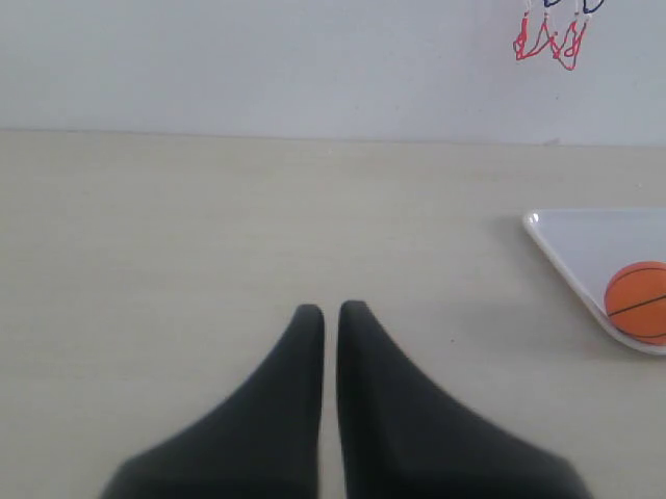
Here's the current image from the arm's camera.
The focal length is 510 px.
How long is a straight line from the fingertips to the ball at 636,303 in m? Approx. 0.345 metres
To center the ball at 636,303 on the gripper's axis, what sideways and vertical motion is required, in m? Right 0.223 metres, down 0.115 metres
